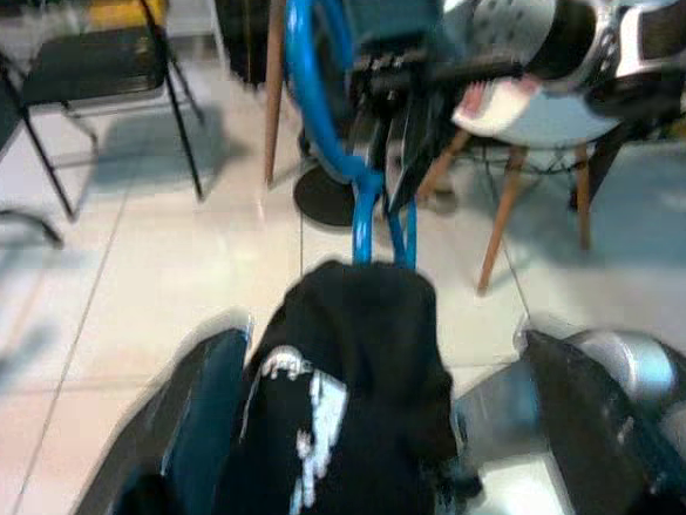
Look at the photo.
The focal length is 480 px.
1. Range to the spot at (55,394)?
[A] 69.1 cm
[B] 107.9 cm
B
2. Range to the spot at (561,406)?
[A] 6.4 cm
[B] 3.2 cm
[C] 4.5 cm
[D] 9.1 cm
D
3. Range to the spot at (579,88)?
[A] 67.2 cm
[B] 34.8 cm
[C] 129.7 cm
[D] 18.0 cm
B
4. Range to the spot at (448,383)?
[A] 20.7 cm
[B] 11.6 cm
[C] 6.5 cm
A
